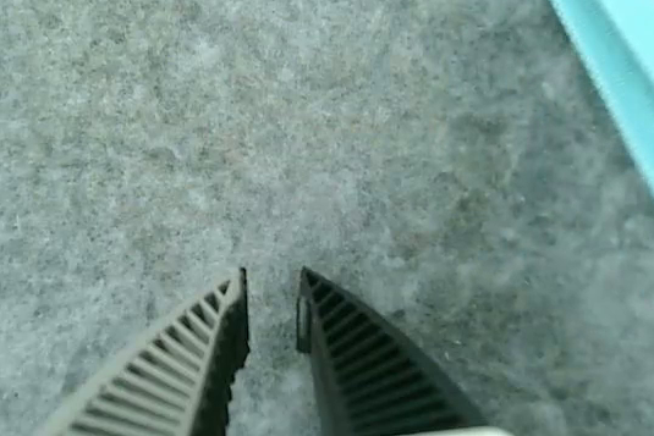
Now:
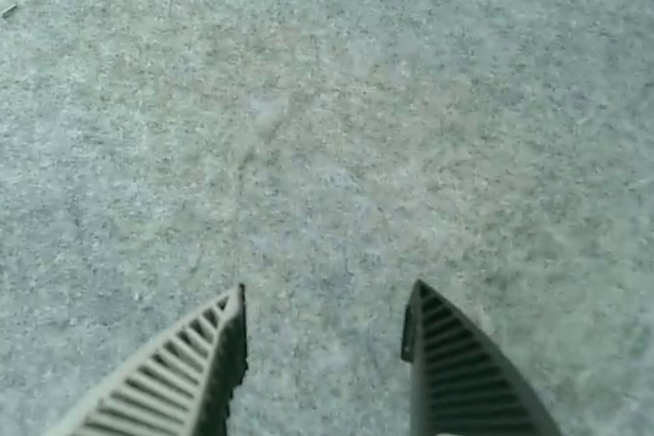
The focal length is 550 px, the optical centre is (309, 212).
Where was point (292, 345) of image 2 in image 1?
[143, 53]
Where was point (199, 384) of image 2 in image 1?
on the gripper
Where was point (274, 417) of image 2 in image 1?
[133, 141]
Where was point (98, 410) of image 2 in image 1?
on the gripper
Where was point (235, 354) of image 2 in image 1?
on the gripper
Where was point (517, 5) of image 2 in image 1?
out of view
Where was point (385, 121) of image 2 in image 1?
out of view
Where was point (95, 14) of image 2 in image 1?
out of view
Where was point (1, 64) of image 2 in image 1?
out of view
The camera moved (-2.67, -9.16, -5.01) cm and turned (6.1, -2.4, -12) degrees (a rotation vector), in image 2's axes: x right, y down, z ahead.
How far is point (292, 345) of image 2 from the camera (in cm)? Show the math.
Match in image 1: (143, 53)
Lens distortion: small
Corrected for the turn = (143, 53) rotated by (-6.1, 2.4, 12) degrees = (201, 88)
Shift in y = 88 - 345 = -257 px
Pixels from centre = 88 - 212 = -124 px
Depth = (focal length * move down - pixels from centre * move ahead) / shift = (550 * (-9.16) - (-124) * (-5.01)) / (-257) = (-5038 - 621.24) / (-257) = -5659.24 / (-257) = 22.0 cm
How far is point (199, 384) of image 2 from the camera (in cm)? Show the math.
Match in image 1: it moves with the camera, so can't triangulate
Depth ≈ 9.4 cm
